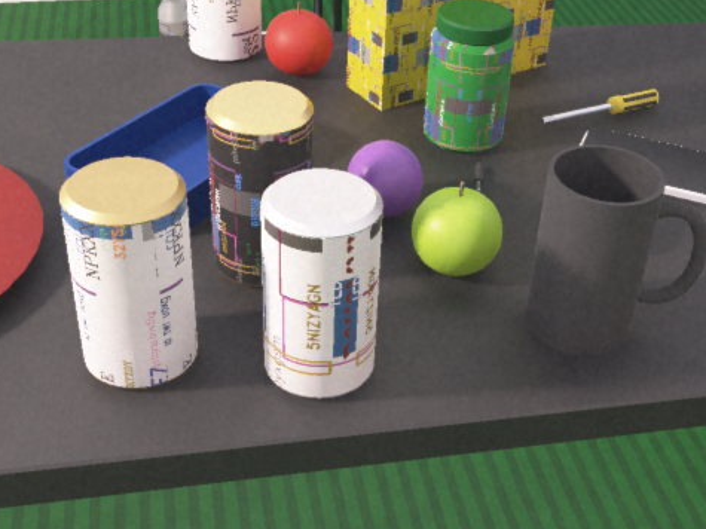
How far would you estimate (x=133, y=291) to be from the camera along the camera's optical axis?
0.581 meters

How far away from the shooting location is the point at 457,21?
0.803m

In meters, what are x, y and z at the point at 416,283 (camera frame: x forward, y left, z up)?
(0.719, -0.043, -0.013)

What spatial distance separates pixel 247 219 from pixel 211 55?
345mm

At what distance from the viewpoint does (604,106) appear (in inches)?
36.13

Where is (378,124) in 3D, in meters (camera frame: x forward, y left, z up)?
(0.897, -0.021, 0.119)

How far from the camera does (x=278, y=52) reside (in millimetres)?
935

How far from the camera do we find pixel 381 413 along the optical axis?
61.6 cm

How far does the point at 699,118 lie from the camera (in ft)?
3.050

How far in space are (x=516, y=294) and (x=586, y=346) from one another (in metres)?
0.071

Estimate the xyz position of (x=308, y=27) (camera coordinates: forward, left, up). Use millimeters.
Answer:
(929, 39, 206)

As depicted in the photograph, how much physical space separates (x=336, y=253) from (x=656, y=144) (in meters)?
0.417

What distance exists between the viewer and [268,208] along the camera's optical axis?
1.861 feet

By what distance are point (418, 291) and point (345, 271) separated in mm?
151

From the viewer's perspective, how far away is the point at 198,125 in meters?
0.877

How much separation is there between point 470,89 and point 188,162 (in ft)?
0.740

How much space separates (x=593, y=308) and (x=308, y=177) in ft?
0.636

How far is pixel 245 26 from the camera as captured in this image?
0.961 m
